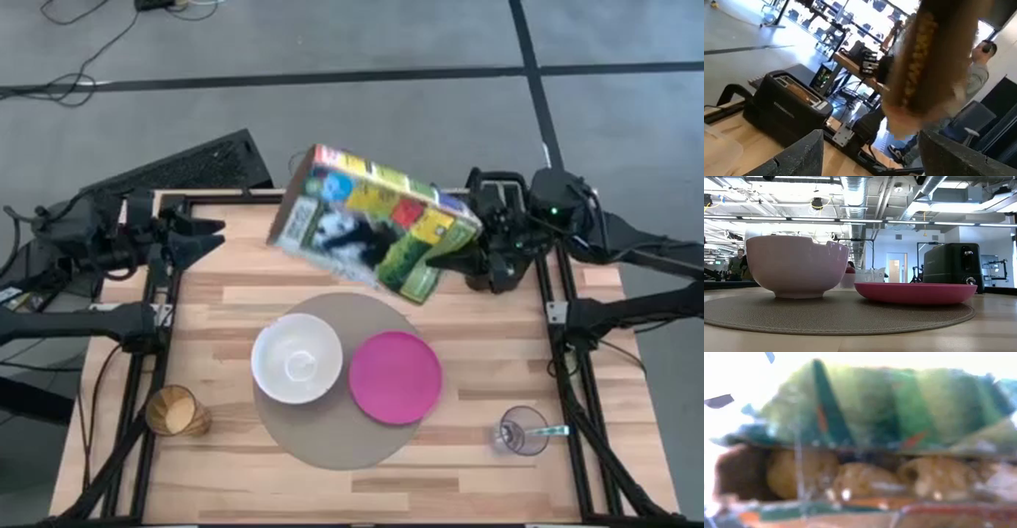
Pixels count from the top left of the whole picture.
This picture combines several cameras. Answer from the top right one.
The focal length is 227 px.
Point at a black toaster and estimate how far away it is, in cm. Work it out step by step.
Pixel: (788, 102)
Edges: (769, 135), (806, 85)
Span in pixels = sqrt((806 - 769)**2 + (135 - 85)**2) = 62 px
True span ~ 19.0 cm
Distance from the camera = focal length * true span / span in pixels = 227 * 19.0 / 62 = 69.6 cm
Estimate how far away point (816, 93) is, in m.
0.734
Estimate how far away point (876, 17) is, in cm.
445.0
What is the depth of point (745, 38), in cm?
348.8
